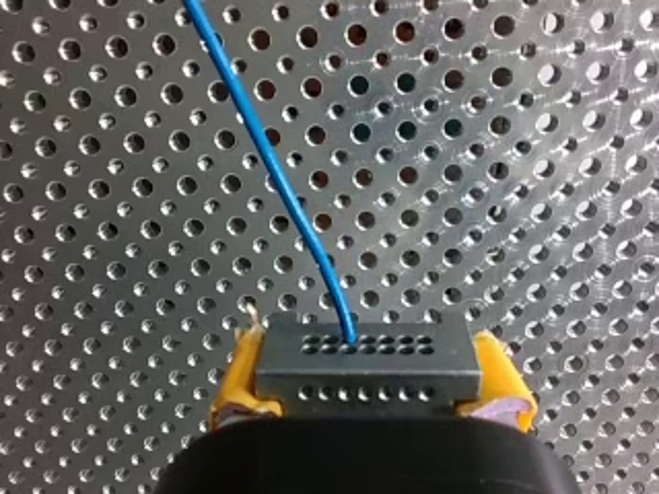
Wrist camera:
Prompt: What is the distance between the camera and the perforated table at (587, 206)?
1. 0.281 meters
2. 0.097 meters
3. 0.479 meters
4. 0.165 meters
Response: 1. 0.281 meters

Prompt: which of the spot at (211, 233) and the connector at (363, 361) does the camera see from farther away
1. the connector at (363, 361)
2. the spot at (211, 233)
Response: 2. the spot at (211, 233)

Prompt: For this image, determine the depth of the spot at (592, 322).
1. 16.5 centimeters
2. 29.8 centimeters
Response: 2. 29.8 centimeters

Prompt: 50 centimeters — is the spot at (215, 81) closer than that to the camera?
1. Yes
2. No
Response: 1. Yes

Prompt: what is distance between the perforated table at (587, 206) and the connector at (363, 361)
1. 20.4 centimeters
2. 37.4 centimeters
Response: 1. 20.4 centimeters

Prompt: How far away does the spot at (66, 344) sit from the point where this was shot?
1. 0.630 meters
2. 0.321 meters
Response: 2. 0.321 meters

